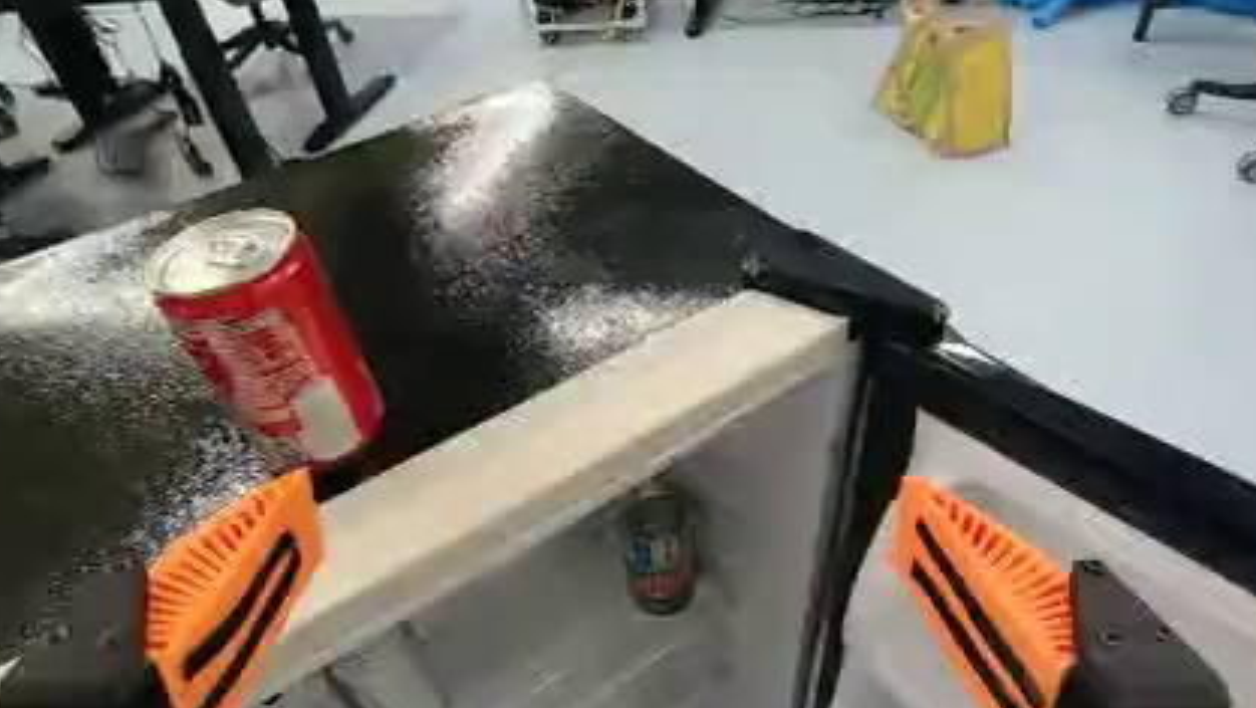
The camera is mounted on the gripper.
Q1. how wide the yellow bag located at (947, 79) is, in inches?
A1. Approx. 13.9 inches.

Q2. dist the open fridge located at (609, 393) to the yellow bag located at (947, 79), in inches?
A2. Approx. 77.9 inches.

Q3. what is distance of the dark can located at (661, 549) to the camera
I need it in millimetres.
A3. Approx. 603 millimetres.

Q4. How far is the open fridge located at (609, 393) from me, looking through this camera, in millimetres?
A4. Approx. 334 millimetres.

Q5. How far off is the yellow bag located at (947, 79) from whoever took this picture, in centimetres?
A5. Approx. 193.4 centimetres.

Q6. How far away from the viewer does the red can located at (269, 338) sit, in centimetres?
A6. Approx. 26.7 centimetres.

